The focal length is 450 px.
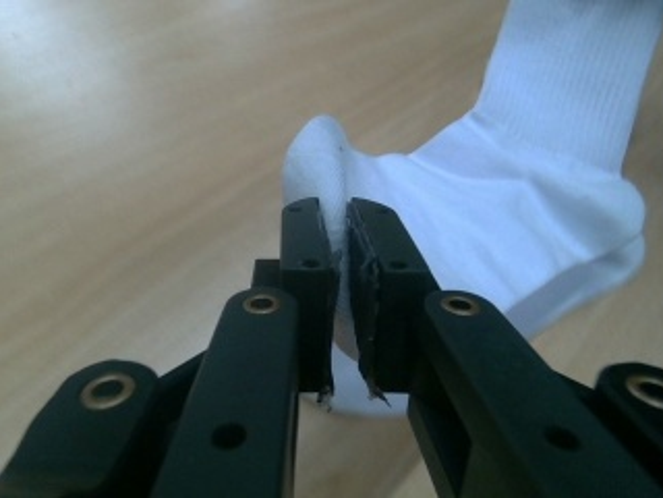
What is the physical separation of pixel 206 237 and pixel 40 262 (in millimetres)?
73

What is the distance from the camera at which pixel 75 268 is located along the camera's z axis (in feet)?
0.63

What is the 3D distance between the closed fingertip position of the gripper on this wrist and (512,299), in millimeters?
111

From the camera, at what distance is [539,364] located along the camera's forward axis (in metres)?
0.06

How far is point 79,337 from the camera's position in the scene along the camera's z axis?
17.6 centimetres

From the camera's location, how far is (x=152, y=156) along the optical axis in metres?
0.23

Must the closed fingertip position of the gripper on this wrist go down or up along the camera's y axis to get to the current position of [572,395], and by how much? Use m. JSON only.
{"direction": "down", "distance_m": 0.016}

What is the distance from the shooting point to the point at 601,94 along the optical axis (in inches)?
8.83

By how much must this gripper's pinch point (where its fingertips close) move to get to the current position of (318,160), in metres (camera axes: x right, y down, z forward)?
(-0.007, -0.028, 0.020)

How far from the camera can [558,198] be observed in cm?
21.8

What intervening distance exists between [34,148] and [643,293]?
1.041ft

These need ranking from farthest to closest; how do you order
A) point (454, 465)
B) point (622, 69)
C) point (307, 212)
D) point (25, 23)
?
point (25, 23), point (622, 69), point (307, 212), point (454, 465)

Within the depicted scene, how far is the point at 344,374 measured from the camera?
0.18 metres

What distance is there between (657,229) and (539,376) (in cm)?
24.7

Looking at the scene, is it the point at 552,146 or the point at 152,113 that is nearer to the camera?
the point at 552,146

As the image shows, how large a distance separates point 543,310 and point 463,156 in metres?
0.08

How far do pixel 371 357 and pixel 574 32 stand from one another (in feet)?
0.72

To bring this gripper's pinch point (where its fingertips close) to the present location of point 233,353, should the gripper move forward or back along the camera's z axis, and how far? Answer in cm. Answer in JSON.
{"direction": "back", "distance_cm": 4.8}

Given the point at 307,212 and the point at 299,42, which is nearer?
the point at 307,212

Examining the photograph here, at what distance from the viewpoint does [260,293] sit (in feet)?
0.26

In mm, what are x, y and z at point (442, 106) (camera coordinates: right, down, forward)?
(69, -89, 288)

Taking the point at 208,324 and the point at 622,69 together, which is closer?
the point at 208,324

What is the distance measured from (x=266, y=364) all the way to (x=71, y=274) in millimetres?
165

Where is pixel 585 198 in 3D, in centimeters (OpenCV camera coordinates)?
(11.6, -2.3, 21.3)

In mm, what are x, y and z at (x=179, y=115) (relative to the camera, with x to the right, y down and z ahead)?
(-87, -76, 252)

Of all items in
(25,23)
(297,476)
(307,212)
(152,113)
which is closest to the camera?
(307,212)

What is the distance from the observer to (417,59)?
0.31m
